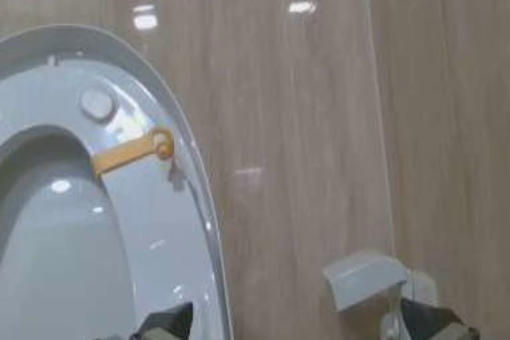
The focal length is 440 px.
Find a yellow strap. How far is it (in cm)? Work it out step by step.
Location: (158, 142)
Opposite edges: (91, 160), (173, 141)
Span in the image = √((173 − 91)² + (160 − 141)²) = 84 px
True span ≈ 8.8 cm
Distance from the camera = focal length × true span / span in the image = 440 × 8.8 / 84 = 46.1 cm
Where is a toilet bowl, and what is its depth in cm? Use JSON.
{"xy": [35, 214], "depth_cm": 47.6}
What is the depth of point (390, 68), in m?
0.779
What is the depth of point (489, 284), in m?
0.521
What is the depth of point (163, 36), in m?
0.757
